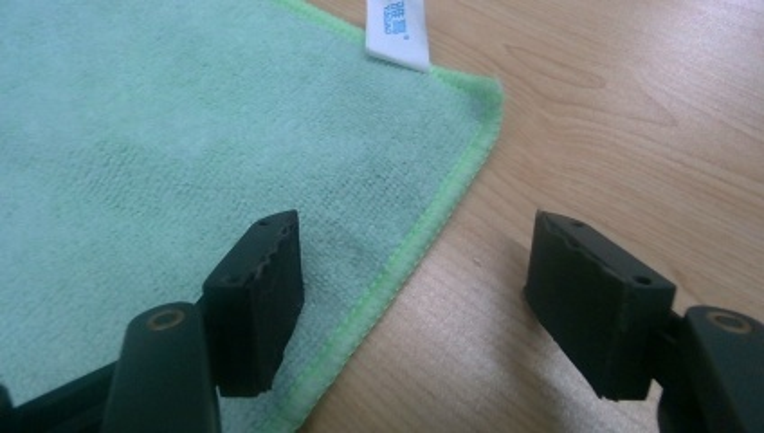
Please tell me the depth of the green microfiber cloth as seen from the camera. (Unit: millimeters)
127 mm.
